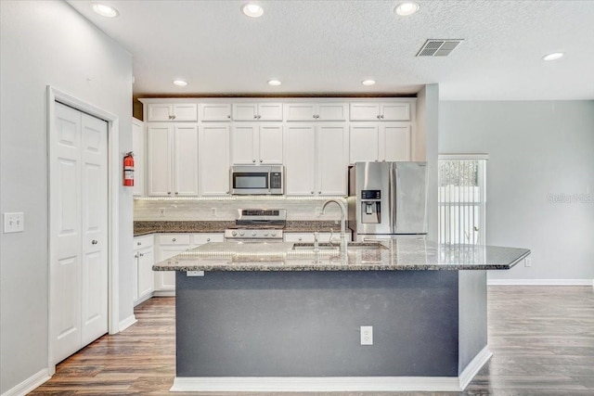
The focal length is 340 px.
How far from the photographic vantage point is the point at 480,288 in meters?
2.56

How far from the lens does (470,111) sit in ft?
16.7

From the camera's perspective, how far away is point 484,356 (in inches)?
103

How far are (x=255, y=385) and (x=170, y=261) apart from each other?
0.97 m

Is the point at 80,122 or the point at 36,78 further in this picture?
the point at 80,122

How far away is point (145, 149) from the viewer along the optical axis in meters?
4.68

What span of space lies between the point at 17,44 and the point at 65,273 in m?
1.61

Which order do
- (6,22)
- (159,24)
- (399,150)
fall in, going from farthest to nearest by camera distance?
(399,150) → (159,24) → (6,22)

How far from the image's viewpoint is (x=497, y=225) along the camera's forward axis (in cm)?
507

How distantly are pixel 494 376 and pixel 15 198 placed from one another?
11.1ft

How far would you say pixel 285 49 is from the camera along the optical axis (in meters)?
3.30

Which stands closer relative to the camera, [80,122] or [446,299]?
[446,299]

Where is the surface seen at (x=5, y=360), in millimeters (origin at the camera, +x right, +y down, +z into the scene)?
(-1711, 952, 1981)

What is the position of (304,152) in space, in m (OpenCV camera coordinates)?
(0.11, -0.63, 4.71)

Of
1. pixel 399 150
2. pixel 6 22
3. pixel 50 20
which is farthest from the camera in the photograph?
pixel 399 150

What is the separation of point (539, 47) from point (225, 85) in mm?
3454

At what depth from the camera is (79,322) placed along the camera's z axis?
2.75 metres

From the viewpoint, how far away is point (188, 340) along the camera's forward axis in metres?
2.18

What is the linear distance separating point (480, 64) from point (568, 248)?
3.30 metres

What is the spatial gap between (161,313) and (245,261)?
2.32 meters

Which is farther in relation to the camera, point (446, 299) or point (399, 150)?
point (399, 150)

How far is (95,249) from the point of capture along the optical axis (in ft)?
9.65

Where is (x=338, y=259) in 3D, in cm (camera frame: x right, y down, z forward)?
(25, 37, 206)
